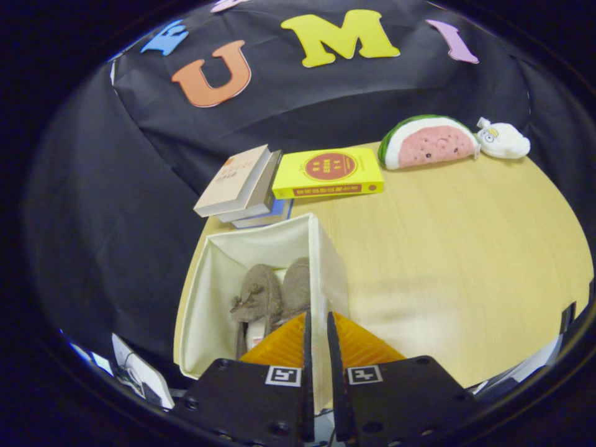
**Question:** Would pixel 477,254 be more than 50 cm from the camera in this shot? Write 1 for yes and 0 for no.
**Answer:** 0

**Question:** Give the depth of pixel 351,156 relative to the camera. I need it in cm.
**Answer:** 51.7

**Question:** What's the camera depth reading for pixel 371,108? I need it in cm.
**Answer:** 59.0

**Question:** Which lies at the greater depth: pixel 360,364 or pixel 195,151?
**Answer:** pixel 195,151

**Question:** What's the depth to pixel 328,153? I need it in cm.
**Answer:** 54.6

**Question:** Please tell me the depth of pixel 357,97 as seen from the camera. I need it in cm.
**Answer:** 56.5

